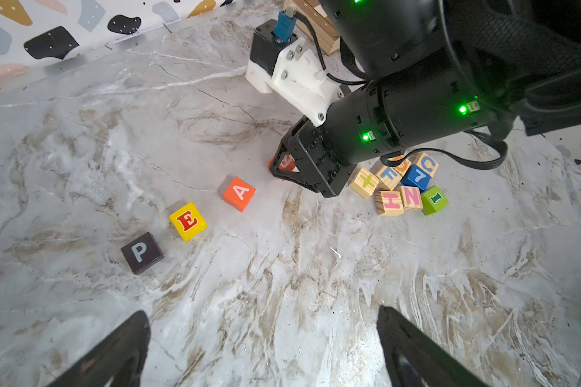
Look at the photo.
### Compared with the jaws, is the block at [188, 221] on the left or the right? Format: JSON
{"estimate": "left"}

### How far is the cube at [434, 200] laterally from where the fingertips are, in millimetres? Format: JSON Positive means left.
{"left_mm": -235}

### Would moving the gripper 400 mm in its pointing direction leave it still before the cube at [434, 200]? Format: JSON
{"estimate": false}

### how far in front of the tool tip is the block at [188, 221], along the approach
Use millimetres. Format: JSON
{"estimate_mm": 146}

